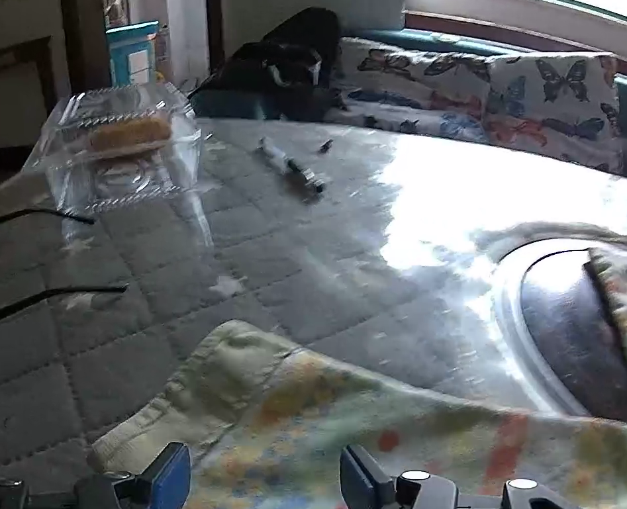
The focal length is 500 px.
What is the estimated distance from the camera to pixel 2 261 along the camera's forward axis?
0.291 meters

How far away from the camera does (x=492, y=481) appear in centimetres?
16.3

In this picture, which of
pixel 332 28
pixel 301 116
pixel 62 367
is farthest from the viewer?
pixel 332 28

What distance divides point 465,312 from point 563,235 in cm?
16.6

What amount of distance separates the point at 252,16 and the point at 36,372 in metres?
2.094

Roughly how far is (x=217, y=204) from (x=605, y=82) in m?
1.868

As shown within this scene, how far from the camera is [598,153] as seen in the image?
5.430 ft

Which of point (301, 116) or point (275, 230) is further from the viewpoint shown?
point (301, 116)

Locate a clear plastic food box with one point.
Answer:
[124, 149]

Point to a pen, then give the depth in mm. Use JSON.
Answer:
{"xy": [292, 169], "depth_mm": 427}

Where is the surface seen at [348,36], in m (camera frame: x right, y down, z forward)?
(0.156, -0.892, 1.857)

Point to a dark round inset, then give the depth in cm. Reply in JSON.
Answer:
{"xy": [574, 327], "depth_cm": 26.2}

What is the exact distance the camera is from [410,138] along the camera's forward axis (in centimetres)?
55.3

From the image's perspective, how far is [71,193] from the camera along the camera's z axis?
0.344 metres

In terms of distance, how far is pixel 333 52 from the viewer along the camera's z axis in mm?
1780

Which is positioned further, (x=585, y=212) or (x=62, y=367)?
(x=585, y=212)

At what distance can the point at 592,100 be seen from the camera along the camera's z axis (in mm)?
1629

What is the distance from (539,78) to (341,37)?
77.6 cm

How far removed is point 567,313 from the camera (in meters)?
0.274

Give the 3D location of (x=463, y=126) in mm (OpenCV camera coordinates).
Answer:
(541, -473, 1670)
